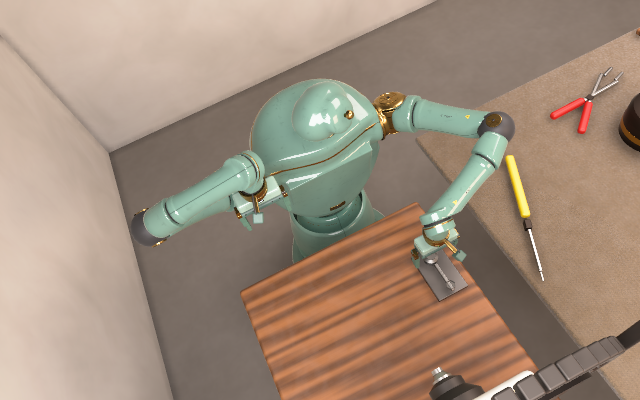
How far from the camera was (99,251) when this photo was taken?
6.845 ft

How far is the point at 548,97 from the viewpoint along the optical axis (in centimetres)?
168.8

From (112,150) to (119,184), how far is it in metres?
0.29

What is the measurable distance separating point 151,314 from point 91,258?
495 millimetres

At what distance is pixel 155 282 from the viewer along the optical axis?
95.07 inches

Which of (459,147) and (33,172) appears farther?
(33,172)

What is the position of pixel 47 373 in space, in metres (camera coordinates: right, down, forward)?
(-0.774, 0.493, 1.327)

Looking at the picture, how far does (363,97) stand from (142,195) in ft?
6.02

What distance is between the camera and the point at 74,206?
81.08 inches

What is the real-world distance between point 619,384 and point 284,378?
0.88m

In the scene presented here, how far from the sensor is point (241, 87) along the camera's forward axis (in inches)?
118.88

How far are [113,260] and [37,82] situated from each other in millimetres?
998

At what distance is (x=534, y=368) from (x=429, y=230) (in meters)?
0.48

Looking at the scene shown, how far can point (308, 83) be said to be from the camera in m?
1.33

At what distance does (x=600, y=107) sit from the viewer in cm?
162.8

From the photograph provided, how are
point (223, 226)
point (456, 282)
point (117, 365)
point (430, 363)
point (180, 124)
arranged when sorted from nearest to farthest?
point (430, 363)
point (456, 282)
point (117, 365)
point (223, 226)
point (180, 124)

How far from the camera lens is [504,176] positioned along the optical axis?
155.1 centimetres

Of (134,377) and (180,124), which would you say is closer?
(134,377)

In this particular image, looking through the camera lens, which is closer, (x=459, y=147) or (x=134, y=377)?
(x=459, y=147)

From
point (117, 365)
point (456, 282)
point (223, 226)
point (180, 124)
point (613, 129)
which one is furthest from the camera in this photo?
point (180, 124)

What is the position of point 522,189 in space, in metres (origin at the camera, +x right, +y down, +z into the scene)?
(0.644, -0.033, 1.485)

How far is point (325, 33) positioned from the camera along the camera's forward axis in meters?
2.98

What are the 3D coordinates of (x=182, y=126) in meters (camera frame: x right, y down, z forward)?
(-0.873, -0.467, 2.967)
